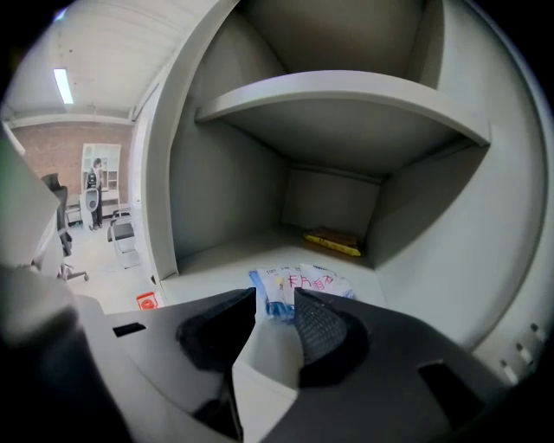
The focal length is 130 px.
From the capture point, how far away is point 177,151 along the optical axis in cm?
12.1

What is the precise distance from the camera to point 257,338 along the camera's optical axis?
3.44 inches

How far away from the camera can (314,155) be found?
27.5 centimetres

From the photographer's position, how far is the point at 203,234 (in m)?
0.193

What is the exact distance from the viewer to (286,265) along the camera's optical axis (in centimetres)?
20.6

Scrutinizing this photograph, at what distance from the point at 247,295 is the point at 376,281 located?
22.6 cm

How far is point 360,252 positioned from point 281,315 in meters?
0.278

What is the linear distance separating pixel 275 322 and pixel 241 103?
206mm

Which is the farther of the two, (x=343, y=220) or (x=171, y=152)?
(x=343, y=220)

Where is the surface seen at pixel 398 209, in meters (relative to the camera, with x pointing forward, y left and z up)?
(0.181, -0.215, 0.023)

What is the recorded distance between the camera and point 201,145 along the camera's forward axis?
145 mm

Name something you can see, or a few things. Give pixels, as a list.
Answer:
- packet (303,281)

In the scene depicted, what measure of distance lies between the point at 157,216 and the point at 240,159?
16.5 centimetres

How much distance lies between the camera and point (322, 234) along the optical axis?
348 mm

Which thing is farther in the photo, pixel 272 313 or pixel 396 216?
pixel 396 216

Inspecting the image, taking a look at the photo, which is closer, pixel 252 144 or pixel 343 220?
pixel 252 144

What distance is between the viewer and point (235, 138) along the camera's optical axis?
0.616 ft

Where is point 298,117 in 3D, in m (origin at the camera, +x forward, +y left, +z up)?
(0.116, -0.023, 0.112)
